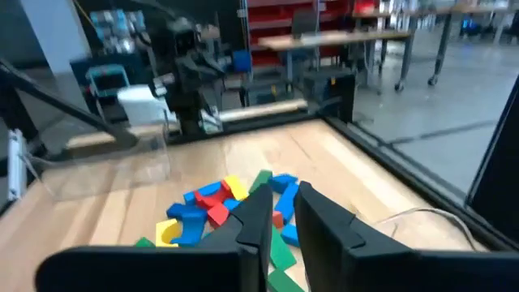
Would the left-right distance between the green block at pixel (284, 260) and the yellow block at pixel (168, 228) start shrinking if the green block at pixel (284, 260) rolled toward the right of the picture?
Answer:
No
If this photo were rotated 90 degrees counterclockwise, would the yellow block at pixel (168, 228) be above or below the green block at pixel (284, 260)?
Answer:
Below
